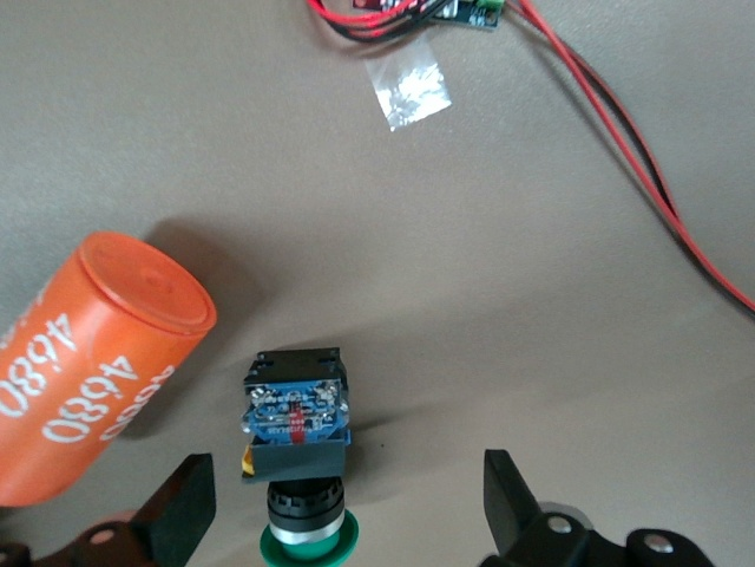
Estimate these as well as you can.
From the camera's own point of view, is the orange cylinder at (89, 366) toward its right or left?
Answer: Left
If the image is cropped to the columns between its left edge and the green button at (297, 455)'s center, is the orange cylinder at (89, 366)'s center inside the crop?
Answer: Yes
